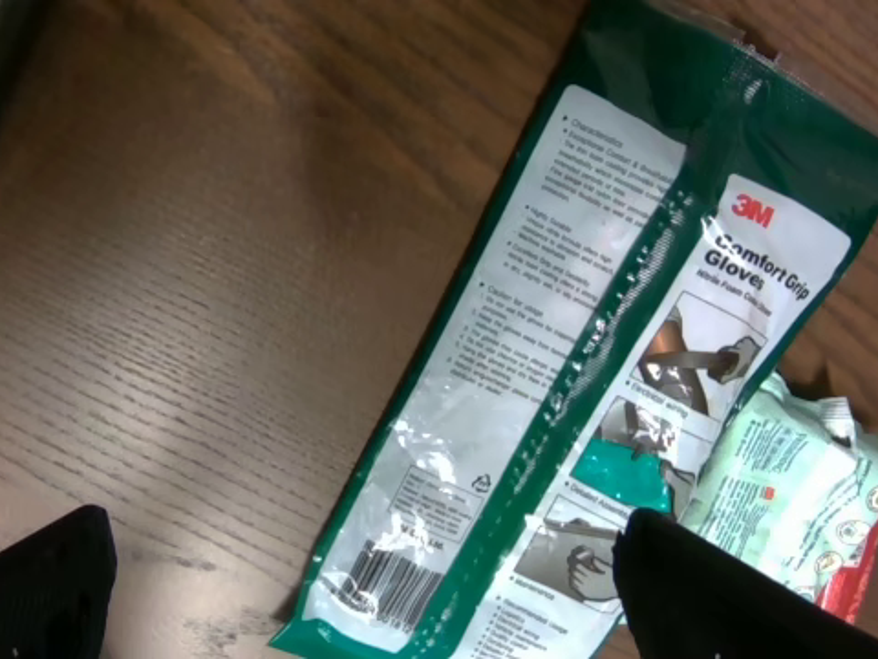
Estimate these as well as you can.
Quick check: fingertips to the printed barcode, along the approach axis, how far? 10.7 cm
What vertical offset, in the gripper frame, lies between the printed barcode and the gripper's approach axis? down by 13.6 cm
